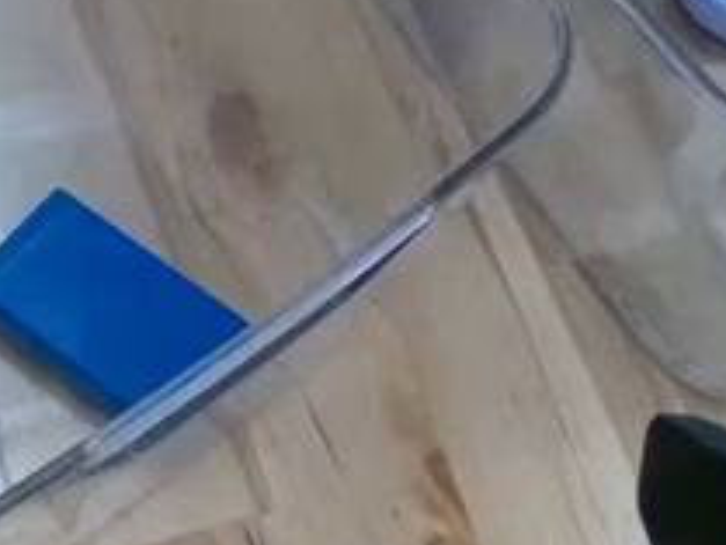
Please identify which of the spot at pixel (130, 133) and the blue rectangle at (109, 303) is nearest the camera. blue rectangle at (109, 303)
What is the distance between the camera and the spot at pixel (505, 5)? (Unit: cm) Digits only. 34.6
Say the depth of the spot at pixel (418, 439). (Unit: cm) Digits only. 27.7
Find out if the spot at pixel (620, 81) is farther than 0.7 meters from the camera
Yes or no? no
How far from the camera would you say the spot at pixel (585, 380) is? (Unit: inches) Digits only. 11.6
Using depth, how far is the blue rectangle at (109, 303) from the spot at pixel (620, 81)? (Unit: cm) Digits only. 16.3
